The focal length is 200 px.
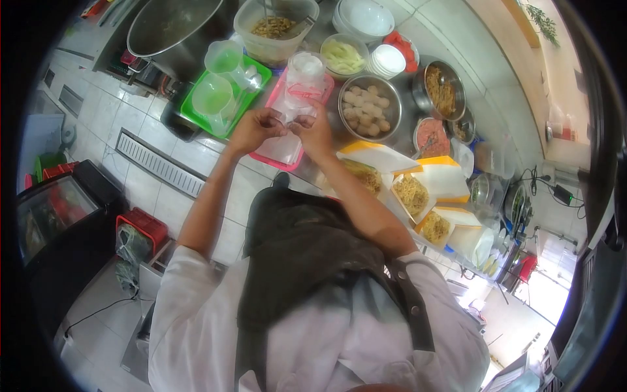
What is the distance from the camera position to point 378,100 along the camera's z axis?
1.750 ft

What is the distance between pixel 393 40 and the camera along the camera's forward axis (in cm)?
43.4

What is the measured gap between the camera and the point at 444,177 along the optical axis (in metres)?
0.571

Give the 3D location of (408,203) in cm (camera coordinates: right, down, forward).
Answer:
(29.5, 1.9, 66.3)

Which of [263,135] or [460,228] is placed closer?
[263,135]

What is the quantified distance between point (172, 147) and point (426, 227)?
1.769m

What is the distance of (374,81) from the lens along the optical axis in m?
0.526

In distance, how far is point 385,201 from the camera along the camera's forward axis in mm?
707

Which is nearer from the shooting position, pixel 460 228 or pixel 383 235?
pixel 383 235

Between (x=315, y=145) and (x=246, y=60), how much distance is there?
1.079ft

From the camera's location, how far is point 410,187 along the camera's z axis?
2.160ft

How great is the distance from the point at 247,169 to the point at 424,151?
1189 millimetres

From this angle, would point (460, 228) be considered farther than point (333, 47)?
Yes

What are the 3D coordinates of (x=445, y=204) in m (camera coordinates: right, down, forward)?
(0.457, 0.023, 0.665)

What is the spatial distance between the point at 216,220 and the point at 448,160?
2.029 feet

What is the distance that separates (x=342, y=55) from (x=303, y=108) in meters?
0.187

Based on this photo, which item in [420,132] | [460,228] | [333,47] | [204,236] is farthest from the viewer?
[460,228]

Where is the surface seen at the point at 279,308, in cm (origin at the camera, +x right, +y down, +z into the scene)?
(-4.6, 11.3, 18.0)

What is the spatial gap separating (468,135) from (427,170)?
32.1 centimetres

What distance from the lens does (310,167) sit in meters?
0.597

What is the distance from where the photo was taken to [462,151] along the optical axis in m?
0.611

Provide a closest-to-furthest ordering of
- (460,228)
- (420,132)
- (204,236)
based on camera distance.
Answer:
(204,236) < (420,132) < (460,228)

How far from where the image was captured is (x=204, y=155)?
121.9cm
